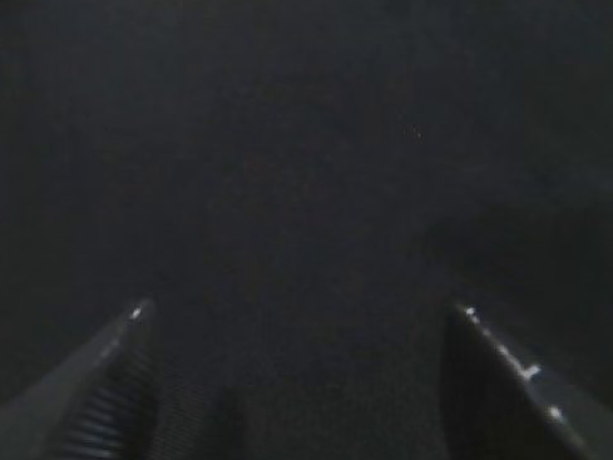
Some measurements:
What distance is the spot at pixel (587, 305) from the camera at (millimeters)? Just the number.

295

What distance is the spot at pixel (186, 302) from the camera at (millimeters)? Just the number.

295

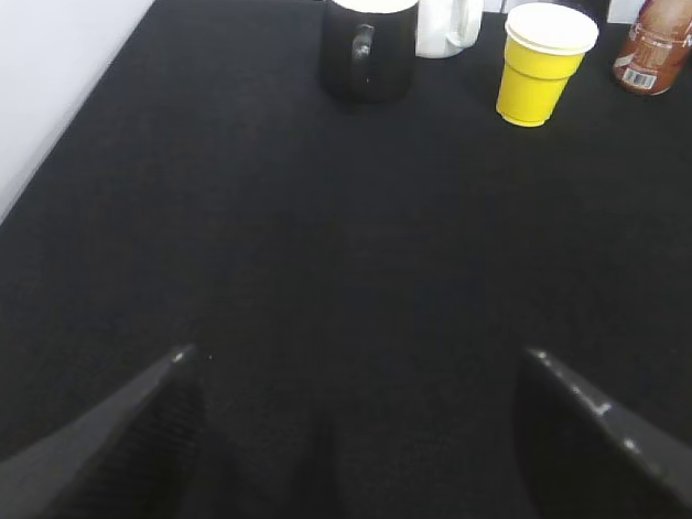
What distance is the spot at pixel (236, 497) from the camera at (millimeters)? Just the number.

266

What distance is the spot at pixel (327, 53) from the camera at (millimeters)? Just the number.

465

